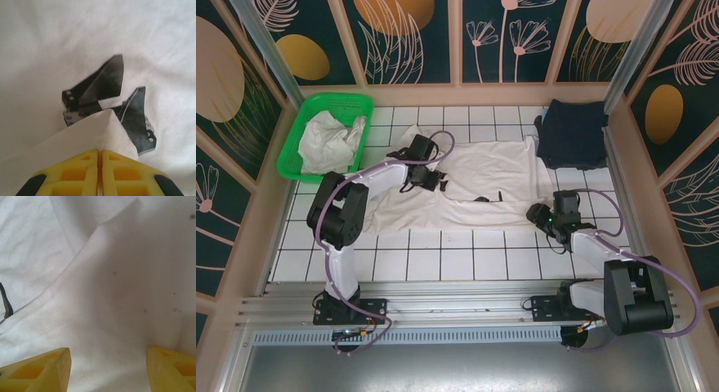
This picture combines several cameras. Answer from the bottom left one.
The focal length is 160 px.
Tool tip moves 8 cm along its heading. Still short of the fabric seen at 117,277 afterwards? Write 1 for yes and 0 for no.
0
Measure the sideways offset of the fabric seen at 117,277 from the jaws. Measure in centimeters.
right: 0.6 cm
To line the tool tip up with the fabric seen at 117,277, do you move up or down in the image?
up
